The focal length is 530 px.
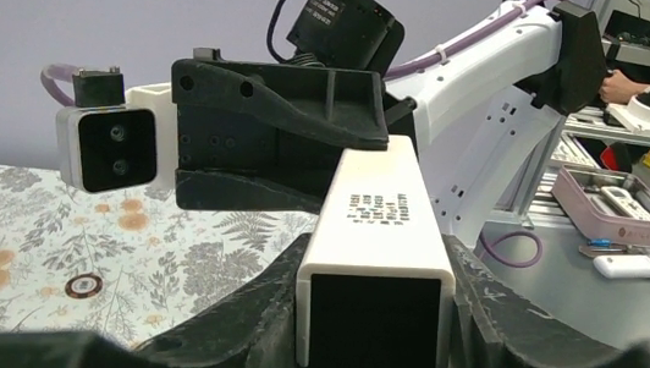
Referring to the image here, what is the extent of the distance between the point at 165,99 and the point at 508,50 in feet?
0.971

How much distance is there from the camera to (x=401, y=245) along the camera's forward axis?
0.340ft

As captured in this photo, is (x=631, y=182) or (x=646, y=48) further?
(x=631, y=182)

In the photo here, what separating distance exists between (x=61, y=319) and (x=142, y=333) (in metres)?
0.090

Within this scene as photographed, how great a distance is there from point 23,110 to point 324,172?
0.755 metres

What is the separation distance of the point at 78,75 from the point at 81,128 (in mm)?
29

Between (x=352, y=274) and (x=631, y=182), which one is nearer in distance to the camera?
(x=352, y=274)

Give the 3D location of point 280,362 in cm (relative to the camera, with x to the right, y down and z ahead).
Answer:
(-0.7, 2.9, 8.8)

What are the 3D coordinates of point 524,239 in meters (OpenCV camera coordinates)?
(0.347, 0.096, 0.879)

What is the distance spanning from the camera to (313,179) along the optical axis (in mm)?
242

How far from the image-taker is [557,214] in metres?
0.960

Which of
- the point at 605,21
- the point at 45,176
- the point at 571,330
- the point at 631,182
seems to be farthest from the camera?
the point at 631,182

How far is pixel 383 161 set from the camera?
0.178 metres

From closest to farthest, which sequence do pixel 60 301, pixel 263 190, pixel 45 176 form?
1. pixel 263 190
2. pixel 60 301
3. pixel 45 176

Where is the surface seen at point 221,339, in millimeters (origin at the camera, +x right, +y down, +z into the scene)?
(-14, 22, 77)

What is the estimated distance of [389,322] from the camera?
9.5 cm

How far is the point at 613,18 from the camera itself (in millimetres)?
921

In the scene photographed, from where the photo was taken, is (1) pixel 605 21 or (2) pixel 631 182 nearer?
(1) pixel 605 21

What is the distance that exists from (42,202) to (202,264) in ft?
0.855

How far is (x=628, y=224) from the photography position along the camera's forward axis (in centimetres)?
87.4

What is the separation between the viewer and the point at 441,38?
798mm

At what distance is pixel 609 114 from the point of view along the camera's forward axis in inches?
55.17

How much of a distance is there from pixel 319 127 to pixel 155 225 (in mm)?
633
